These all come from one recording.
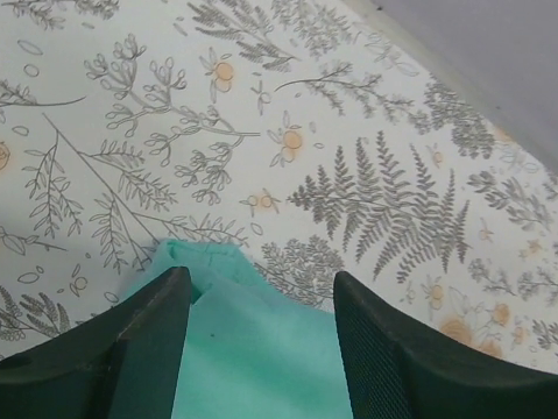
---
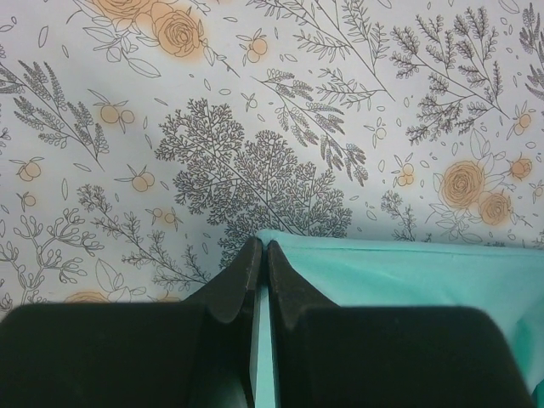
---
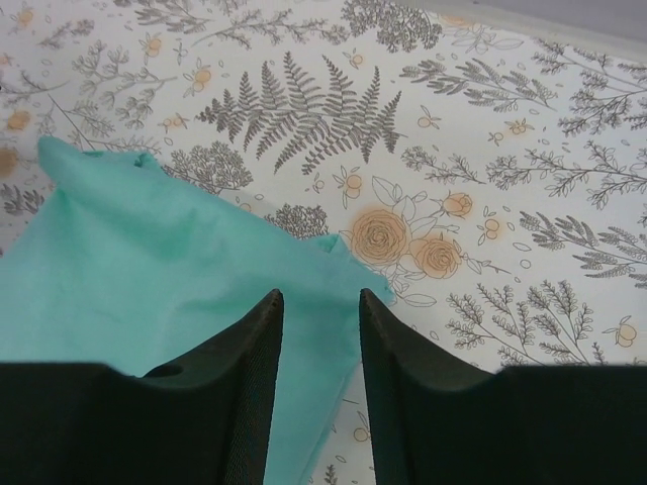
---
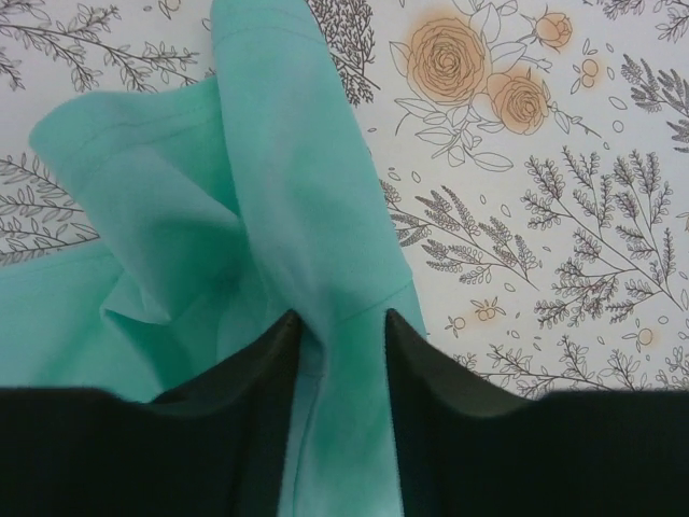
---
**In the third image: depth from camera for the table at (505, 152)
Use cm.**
27.1 cm

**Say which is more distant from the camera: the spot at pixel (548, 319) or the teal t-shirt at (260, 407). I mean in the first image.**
the spot at pixel (548, 319)

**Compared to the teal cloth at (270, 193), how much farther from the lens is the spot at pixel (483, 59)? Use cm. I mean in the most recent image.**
4.2 cm

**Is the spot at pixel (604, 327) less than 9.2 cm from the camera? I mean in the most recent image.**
no

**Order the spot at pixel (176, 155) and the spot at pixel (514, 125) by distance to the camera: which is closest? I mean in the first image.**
the spot at pixel (176, 155)

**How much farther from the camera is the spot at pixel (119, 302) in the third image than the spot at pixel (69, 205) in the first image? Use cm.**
3.6 cm

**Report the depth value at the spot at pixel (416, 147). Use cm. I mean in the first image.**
33.6 cm

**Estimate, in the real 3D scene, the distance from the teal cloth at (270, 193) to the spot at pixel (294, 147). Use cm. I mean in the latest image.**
2.0 cm

